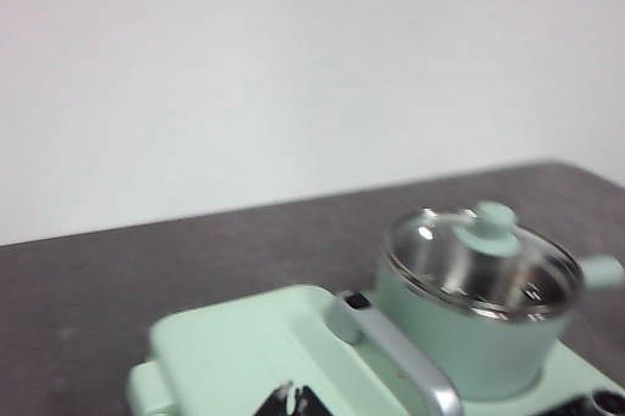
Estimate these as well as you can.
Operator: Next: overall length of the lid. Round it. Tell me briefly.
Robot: The longest side of the lid is approximately 15 centimeters.
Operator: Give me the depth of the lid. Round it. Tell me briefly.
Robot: The depth of the lid is 45 centimeters.
